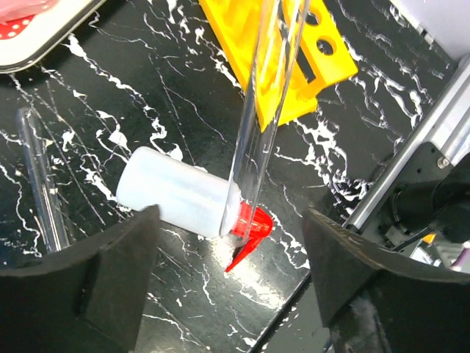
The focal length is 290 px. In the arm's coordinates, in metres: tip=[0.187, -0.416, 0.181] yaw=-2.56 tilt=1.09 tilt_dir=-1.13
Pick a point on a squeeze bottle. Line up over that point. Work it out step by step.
Squeeze bottle: at (177, 192)
Where the gripper would land: (201, 225)
Gap right in the picture: about -0.023 m
Gap up in the picture: about 0.029 m
Picture right, in the arm's axes = (cos(yaw), sin(yaw)) = (cos(-2.56), sin(-2.56)) = (-0.836, -0.549)
Picture up, in the arm's axes = (-sin(yaw), cos(yaw)) = (0.549, -0.836)
Move = gap right * picture right + gap up * picture up = -0.023 * (-0.836, -0.549) + 0.029 * (0.549, -0.836) = (0.035, -0.012) m
New position = tip + move = (0.187, -0.416) + (0.035, -0.012) = (0.222, -0.428) m
Distance to move = sqrt(0.035^2 + (-0.012)^2) = 0.037 m
Lined up already (within 0.02 m)? 0.037 >= 0.02, so no
